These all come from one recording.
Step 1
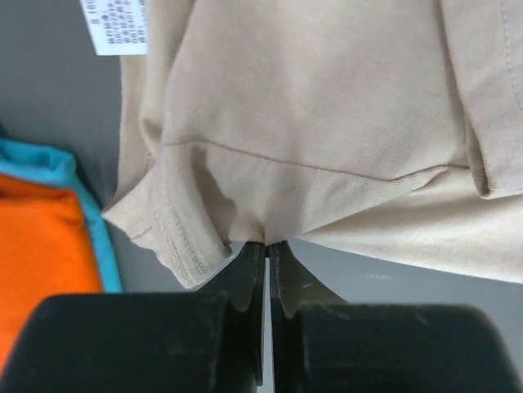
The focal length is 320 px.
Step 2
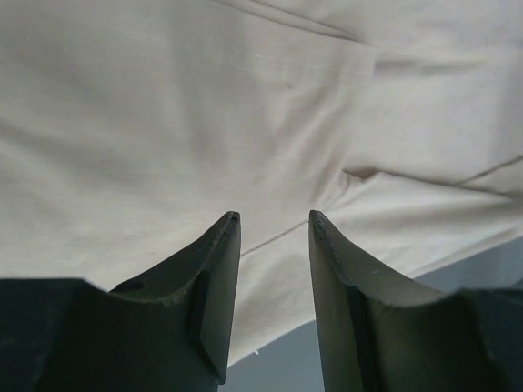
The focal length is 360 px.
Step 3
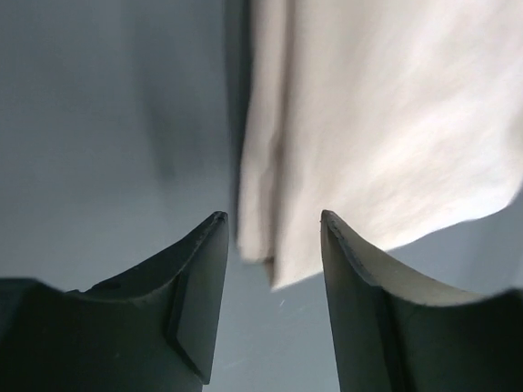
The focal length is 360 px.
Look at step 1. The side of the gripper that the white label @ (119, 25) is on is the left.
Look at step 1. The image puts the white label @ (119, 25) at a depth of one hundred eight millimetres.
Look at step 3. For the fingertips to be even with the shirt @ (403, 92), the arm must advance sixty-two millimetres.
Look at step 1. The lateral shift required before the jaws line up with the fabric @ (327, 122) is twenty-two millimetres right.
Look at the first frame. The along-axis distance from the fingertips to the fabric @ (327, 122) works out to sixteen millimetres.
